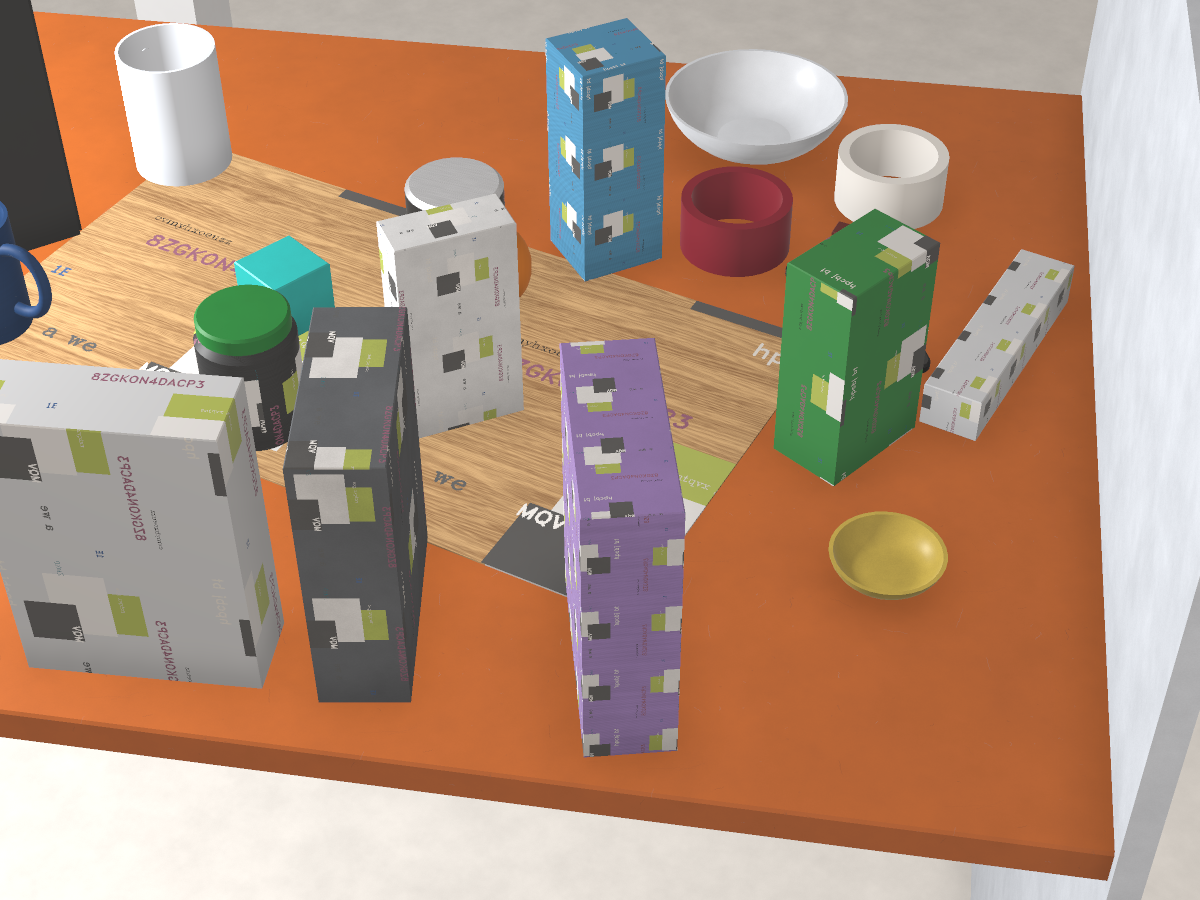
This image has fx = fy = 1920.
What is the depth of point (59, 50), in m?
1.880
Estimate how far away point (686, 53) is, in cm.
341.8
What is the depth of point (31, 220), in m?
1.612
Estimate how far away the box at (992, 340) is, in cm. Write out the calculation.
Physical size ≈ 5.4 cm
Endpoints: (968, 324), (1026, 363)
Apparent size = √((1026 - 968)² + (363 - 324)²) = 70 px
Depth = focal length × physical size / apparent size = 1920 × 5.4 / 70 = 148.1 cm
